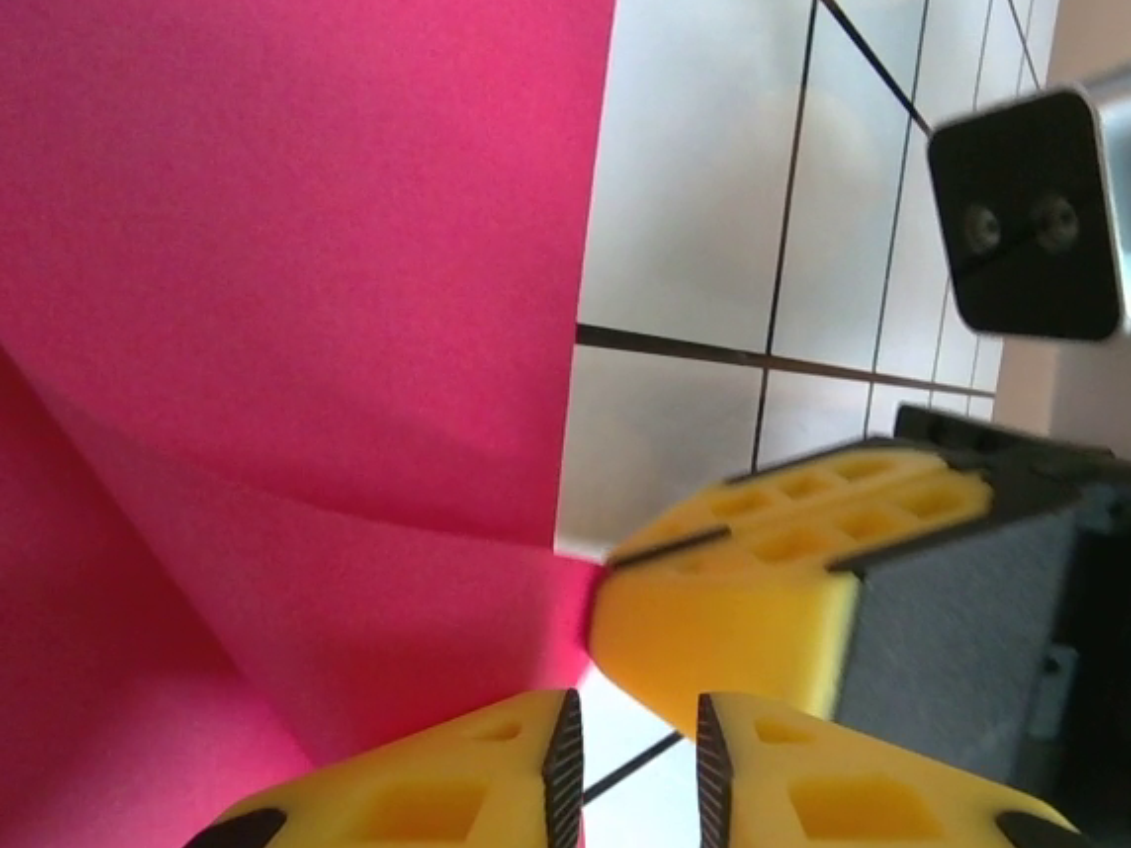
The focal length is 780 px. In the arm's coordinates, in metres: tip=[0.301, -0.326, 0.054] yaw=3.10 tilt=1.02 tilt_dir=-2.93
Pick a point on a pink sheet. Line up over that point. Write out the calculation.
Pink sheet: pixel (297, 184)
Where the gripper would land: (489, 668)
Gap right in the picture ≈ -0.008 m
Gap up in the picture ≈ 0.063 m
Picture right, in the arm's axes = (cos(yaw), sin(yaw)) = (cos(3.10), sin(3.10)) = (-0.999, 0.042)
Picture up, in the arm's axes = (-sin(yaw), cos(yaw)) = (-0.042, -0.999)
Move = gap right * picture right + gap up * picture up = -0.008 * (-0.999, 0.042) + 0.063 * (-0.042, -0.999) = (0.005, -0.063) m
Goal = tip + move = (0.301, -0.326) + (0.005, -0.063) = (0.306, -0.389) m
Distance to move = sqrt(0.005^2 + (-0.063)^2) = 0.063 m
Lined up before moving (within 0.02 m)? 0.063 >= 0.02, so no
